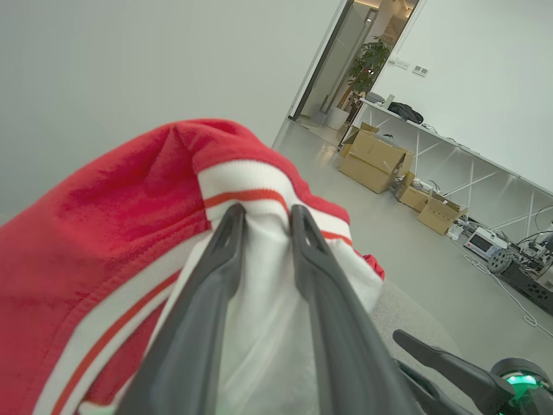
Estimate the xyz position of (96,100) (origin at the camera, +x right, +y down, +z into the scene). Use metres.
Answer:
(-0.344, -0.206, 0.506)

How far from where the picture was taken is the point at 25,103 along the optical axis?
417mm

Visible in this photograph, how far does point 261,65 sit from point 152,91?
35.1 centimetres

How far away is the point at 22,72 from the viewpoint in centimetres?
39.0

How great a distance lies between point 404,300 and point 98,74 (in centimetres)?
67.8

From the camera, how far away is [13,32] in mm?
355

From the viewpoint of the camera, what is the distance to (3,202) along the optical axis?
0.470 meters

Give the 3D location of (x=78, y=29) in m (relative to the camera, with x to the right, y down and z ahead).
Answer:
(-0.322, -0.291, 0.416)

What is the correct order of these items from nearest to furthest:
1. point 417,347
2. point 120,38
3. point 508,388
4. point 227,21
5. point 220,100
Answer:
point 508,388 → point 417,347 → point 120,38 → point 227,21 → point 220,100

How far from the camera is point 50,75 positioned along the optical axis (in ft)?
1.392

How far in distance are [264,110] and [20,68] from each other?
67.8 cm

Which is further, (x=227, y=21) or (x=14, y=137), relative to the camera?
(x=227, y=21)

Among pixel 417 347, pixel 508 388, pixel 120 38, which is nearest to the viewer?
pixel 508 388

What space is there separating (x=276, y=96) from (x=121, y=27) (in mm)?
568

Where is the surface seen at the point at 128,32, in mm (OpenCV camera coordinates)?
(-271, -321, 480)

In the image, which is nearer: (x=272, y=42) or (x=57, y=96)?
(x=57, y=96)

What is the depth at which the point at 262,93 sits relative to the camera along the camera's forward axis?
886 millimetres

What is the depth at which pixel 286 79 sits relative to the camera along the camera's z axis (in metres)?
0.931

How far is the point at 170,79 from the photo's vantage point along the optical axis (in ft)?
1.994

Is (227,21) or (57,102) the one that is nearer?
(57,102)

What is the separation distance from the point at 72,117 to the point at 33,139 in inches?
3.01

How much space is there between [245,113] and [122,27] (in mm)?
456

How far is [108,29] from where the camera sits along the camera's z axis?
1.479 feet
